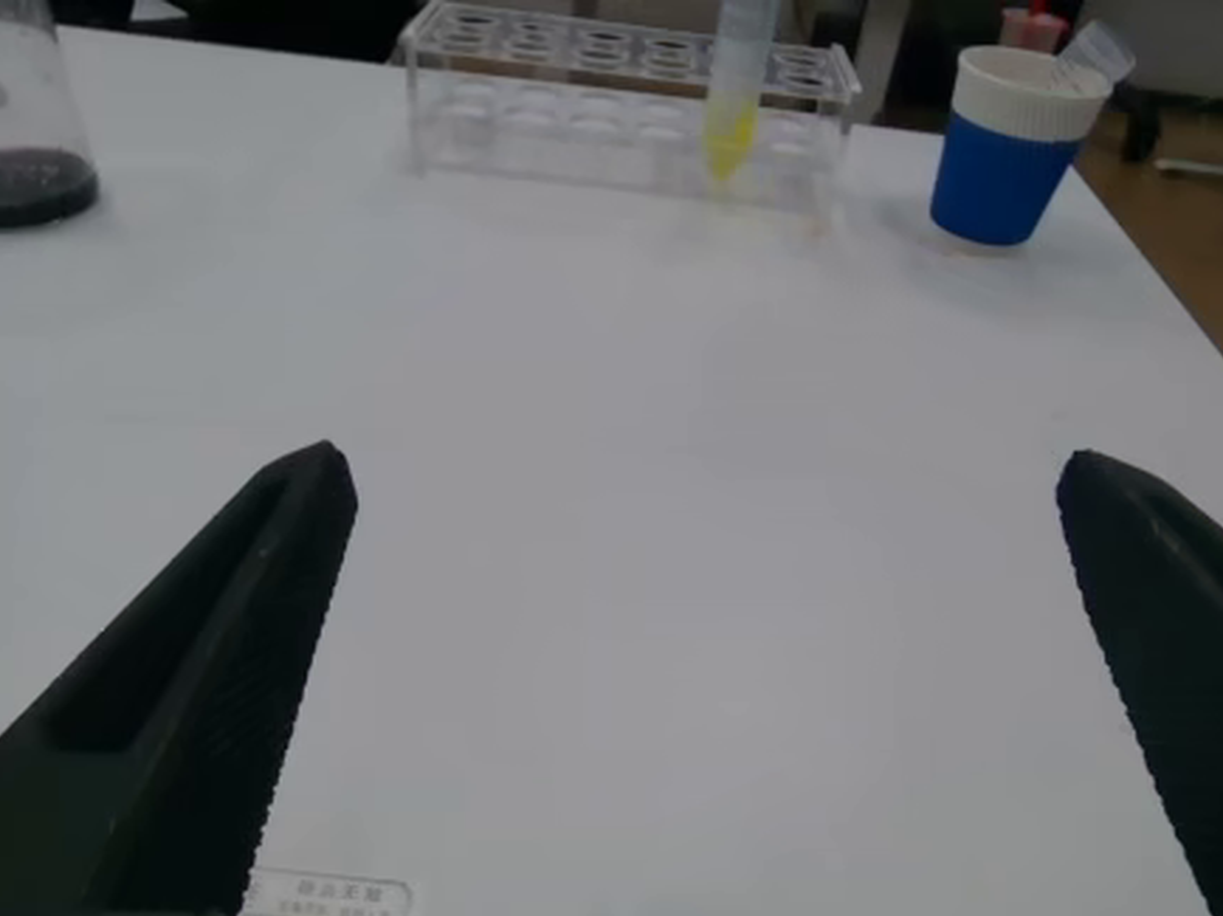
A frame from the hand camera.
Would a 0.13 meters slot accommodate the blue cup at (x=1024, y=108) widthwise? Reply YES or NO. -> YES
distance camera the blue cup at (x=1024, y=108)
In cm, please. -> 44.7 centimeters
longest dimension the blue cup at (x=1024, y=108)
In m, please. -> 0.100 meters
